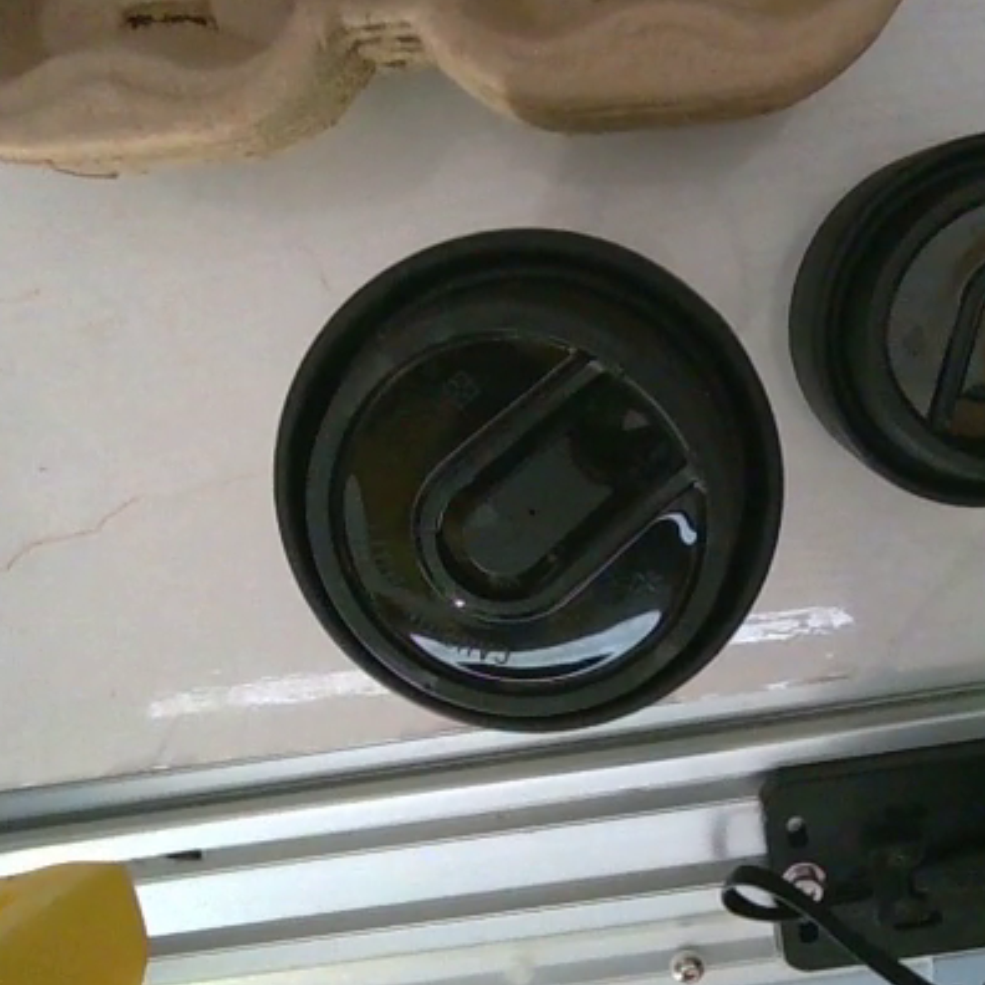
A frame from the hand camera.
The lateral move that lines the hand up with the brown pulp cup carrier is 10.3 cm left.
Seen from the camera, the brown pulp cup carrier lies at a depth of 18.4 cm.
For pointing at the brown pulp cup carrier, the required shift in the wrist image is up.
